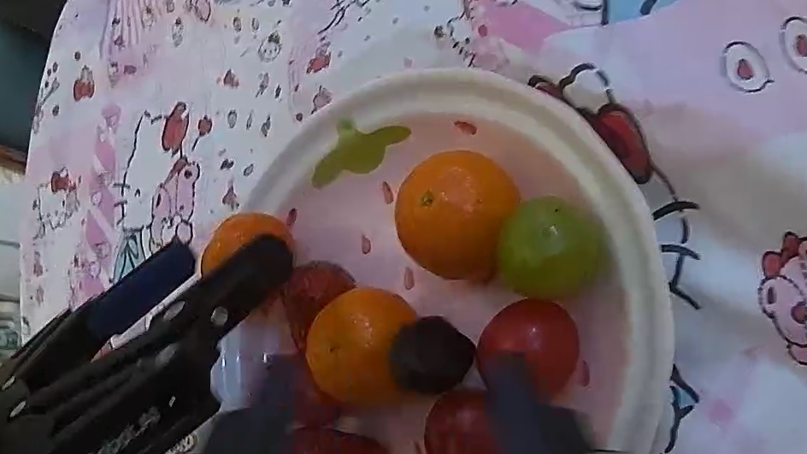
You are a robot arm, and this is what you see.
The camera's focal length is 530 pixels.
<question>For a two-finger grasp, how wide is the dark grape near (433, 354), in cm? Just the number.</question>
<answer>2.5</answer>
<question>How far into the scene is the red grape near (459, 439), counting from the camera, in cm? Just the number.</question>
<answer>15.5</answer>
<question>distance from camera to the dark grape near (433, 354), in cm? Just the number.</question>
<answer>15.9</answer>
